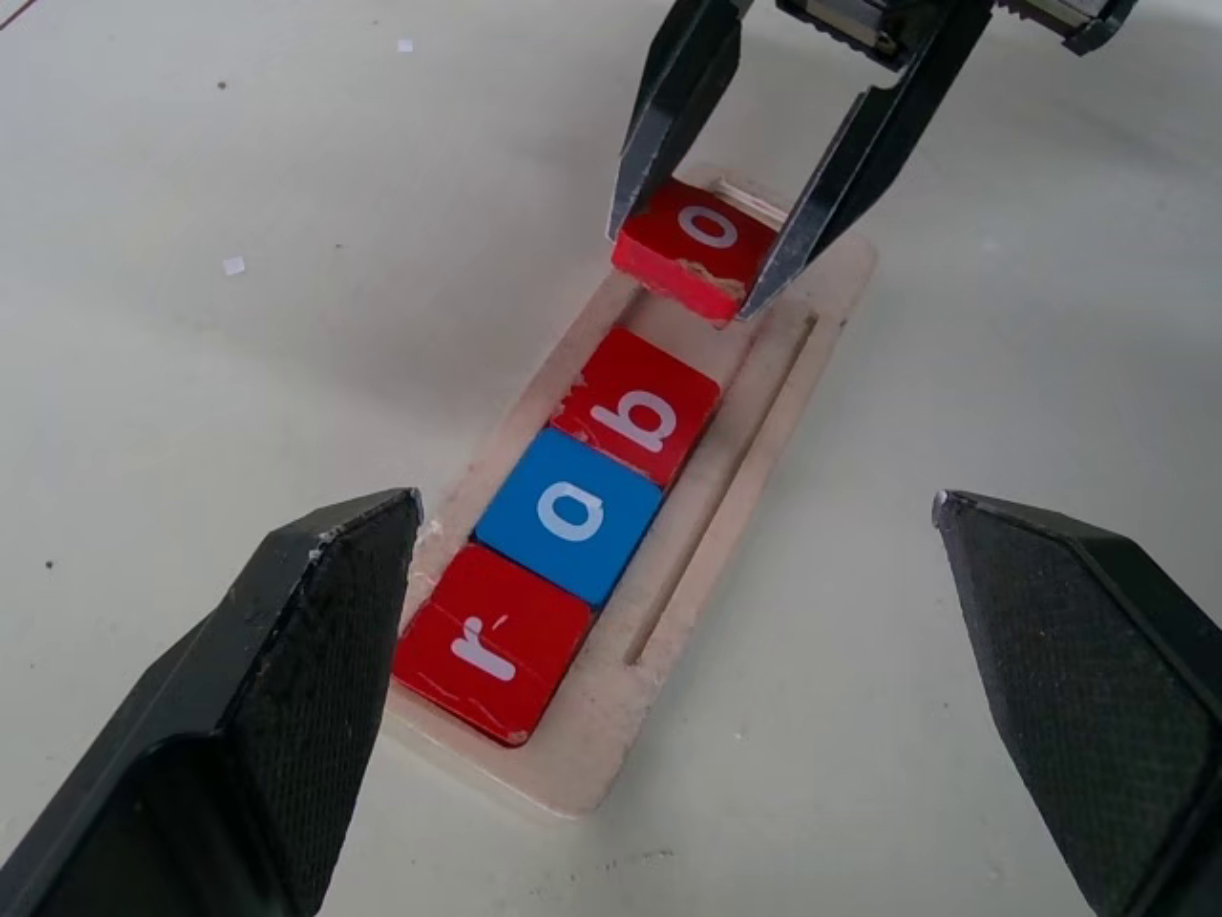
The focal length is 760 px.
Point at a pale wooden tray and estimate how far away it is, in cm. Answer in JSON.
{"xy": [766, 362], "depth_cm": 19.3}
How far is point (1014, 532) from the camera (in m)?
0.084
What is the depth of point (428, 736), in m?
0.149
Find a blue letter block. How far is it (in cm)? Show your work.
Position in the image: (569, 514)
Opposite edges: (508, 478), (633, 549)
Apparent span = √((633 − 508)² + (549 − 478)²) = 144 px
Physical span ≈ 3.2 cm
Depth = focal length × physical span / apparent span = 760 × 3.2 / 144 = 16.9 cm
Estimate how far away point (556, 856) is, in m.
0.144
